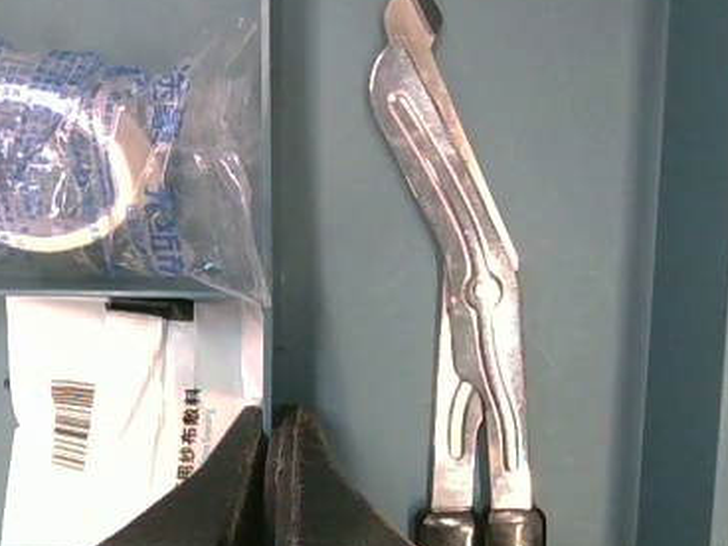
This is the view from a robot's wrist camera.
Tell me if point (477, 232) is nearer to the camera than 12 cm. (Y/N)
N.
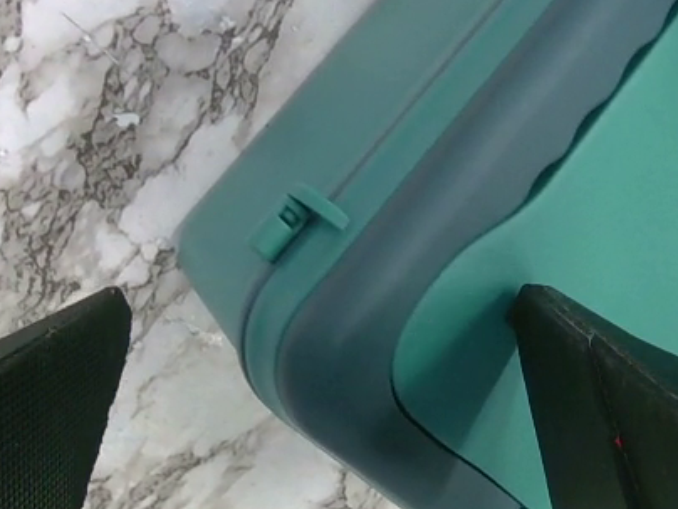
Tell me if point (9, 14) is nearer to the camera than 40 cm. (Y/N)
Y.
